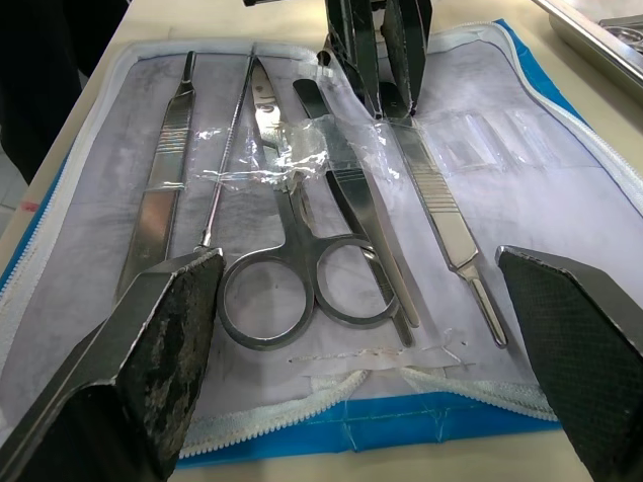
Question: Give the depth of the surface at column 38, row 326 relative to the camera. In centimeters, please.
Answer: around 8.8 cm

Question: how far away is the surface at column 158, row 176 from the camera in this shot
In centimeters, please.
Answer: around 12.2 cm

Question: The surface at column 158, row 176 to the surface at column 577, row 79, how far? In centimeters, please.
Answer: around 17.0 cm

